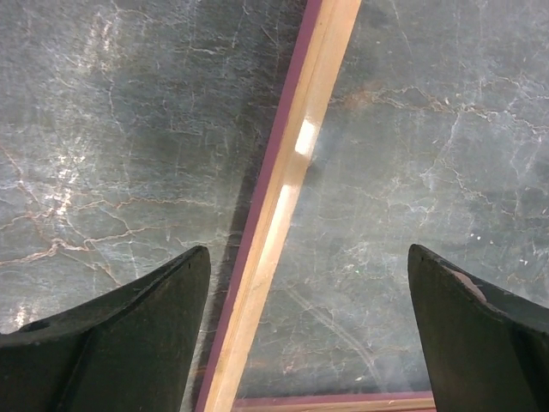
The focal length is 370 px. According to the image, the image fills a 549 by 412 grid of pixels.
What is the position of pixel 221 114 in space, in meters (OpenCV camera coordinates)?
(-0.022, -0.040, 0.164)

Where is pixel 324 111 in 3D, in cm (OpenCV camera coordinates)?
(2.4, -4.5, 17.4)

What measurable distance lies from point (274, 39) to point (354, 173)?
0.251 ft

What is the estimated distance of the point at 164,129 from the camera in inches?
6.33

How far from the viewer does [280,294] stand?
0.213 m

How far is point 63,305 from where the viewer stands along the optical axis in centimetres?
18.4

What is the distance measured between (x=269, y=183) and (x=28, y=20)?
108mm

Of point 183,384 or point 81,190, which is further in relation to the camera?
point 81,190

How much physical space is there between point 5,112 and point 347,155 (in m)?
0.142

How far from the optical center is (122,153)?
0.161m

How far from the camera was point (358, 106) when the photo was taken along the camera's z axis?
0.578 feet

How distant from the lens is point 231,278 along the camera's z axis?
20.1 centimetres

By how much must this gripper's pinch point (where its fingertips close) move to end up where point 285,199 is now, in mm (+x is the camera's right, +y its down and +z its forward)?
(-8, -22, 39)

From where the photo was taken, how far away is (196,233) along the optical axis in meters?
0.185

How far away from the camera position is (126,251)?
18.0 cm

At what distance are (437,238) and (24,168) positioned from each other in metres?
0.216

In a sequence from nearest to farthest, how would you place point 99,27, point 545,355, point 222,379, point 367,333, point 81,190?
point 545,355 → point 99,27 → point 81,190 → point 222,379 → point 367,333

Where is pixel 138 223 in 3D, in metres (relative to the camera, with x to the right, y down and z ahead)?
(-0.061, 0.008, 0.176)

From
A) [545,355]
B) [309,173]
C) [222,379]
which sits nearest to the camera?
[545,355]

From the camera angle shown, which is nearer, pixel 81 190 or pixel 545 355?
pixel 545 355

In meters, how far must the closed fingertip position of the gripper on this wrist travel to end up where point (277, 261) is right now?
0.056

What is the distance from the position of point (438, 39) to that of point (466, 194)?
9.5cm

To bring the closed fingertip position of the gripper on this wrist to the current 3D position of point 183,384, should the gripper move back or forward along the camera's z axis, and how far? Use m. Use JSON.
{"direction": "back", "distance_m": 0.029}

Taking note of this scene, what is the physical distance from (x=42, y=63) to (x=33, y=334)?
0.110 meters

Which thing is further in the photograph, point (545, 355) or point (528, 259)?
point (528, 259)

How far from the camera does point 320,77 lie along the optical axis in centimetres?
16.6

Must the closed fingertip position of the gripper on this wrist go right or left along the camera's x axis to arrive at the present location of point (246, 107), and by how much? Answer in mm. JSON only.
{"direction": "left", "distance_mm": 25}
